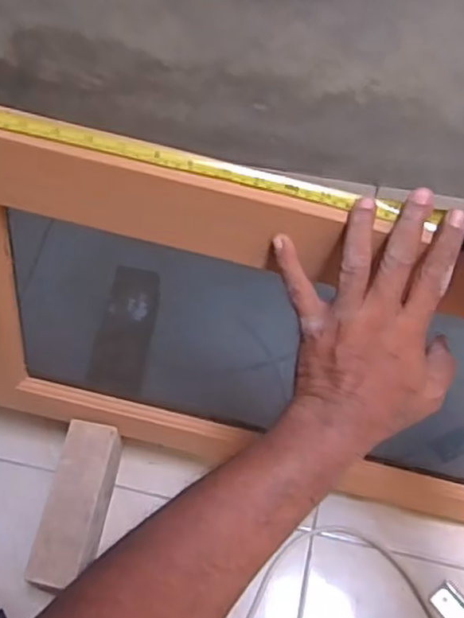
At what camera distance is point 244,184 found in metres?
0.50

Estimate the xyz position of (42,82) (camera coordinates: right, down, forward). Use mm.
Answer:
(-275, -322, 946)

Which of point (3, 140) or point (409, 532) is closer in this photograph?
point (3, 140)

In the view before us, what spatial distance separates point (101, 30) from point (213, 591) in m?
0.73

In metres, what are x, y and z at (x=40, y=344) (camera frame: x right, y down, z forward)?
(-0.320, 0.061, 1.035)

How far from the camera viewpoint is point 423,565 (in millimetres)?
794

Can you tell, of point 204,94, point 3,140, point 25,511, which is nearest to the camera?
point 3,140

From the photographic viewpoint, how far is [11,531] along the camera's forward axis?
79.5 cm

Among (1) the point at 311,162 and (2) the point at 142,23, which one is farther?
(1) the point at 311,162

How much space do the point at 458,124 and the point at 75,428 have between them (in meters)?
0.62

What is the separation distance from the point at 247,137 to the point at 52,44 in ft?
0.96

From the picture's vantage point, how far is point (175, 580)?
0.35 m

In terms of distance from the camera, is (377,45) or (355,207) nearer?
(355,207)

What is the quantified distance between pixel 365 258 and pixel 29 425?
23.57 inches

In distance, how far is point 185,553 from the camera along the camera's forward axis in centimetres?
36.7

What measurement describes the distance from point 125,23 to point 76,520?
61.6 cm

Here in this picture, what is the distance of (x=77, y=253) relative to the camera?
1.01 metres

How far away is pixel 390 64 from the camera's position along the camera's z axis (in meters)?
0.84

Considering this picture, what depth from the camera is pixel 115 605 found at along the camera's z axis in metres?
0.34

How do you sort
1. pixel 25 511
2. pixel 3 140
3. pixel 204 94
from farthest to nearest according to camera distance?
pixel 204 94
pixel 25 511
pixel 3 140

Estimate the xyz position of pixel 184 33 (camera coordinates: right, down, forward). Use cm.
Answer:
(-6.3, -33.7, 84.2)

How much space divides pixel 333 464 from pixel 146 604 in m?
0.15

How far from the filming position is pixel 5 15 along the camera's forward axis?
0.86m
